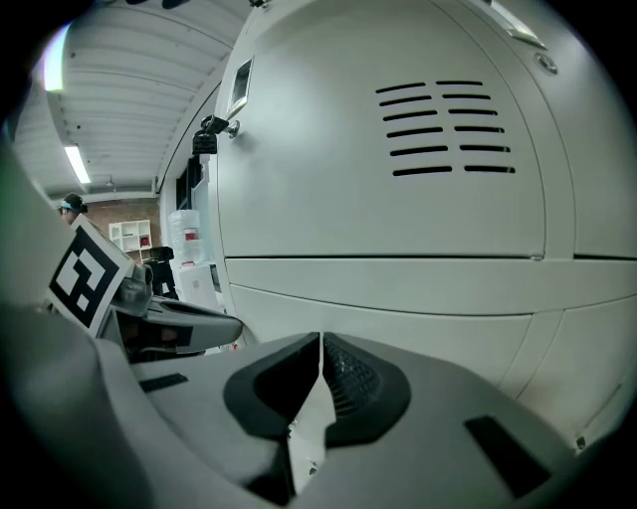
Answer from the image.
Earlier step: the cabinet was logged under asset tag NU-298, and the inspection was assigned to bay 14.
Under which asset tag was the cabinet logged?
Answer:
NU-298
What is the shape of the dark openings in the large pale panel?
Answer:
Long, narrow horizontal slots
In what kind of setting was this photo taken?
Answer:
It was taken indoors, in a room with a corrugated ceiling, strip lights and a brick wall in the background.
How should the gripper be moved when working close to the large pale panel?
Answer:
It should be moved slowly and kept clear of the panel's surface to avoid scratching or striking it.
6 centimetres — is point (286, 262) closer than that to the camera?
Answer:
No.
